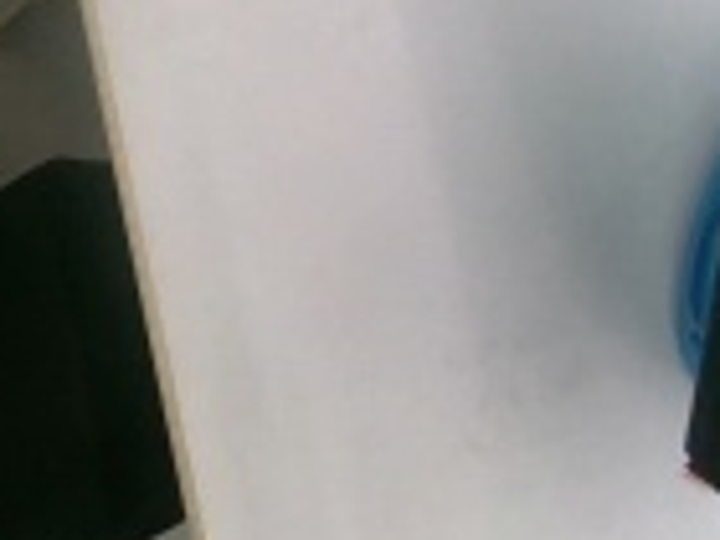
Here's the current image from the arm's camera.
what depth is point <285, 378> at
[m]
about 0.263 meters

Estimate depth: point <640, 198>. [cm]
about 26.2 centimeters

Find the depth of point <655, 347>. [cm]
about 26.5 centimeters

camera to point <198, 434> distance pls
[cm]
about 26.2 centimeters

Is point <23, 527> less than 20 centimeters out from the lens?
no

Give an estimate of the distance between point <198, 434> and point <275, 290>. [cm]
about 3.8 centimeters

